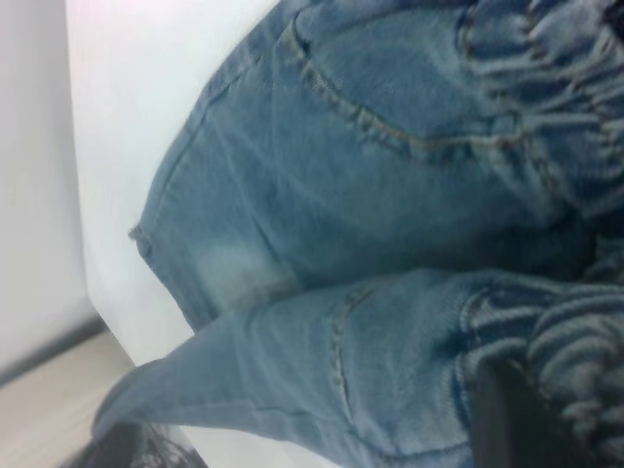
Find the distance between the point at (x=31, y=352) and the camera. Answer: 1037 millimetres
Is the point at (x=69, y=423) more distant from the camera than 700 millimetres? True or false? Answer: true
need distance the point at (x=31, y=352) to the point at (x=87, y=350) Answer: 91 millimetres
